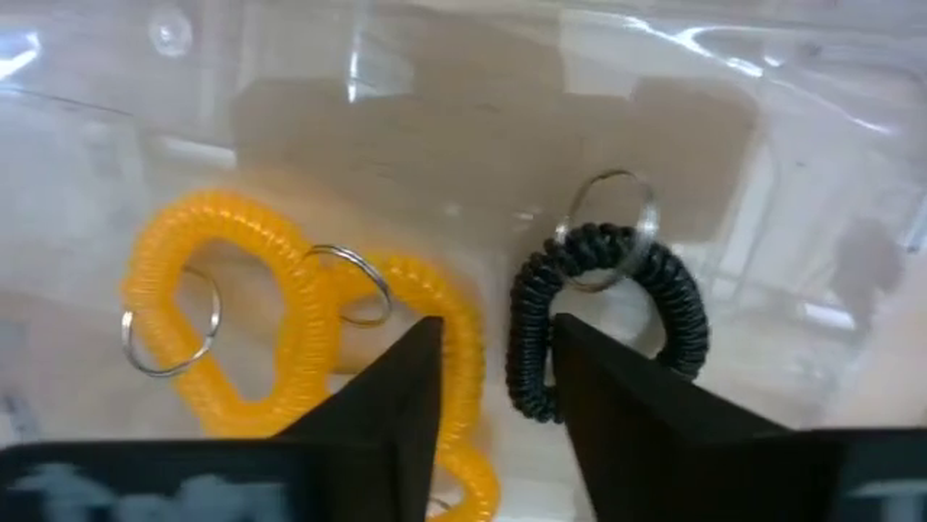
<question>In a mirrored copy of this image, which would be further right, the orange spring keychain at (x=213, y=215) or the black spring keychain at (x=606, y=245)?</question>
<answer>the orange spring keychain</answer>
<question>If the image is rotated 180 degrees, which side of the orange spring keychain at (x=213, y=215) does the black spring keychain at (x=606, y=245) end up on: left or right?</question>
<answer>left</answer>
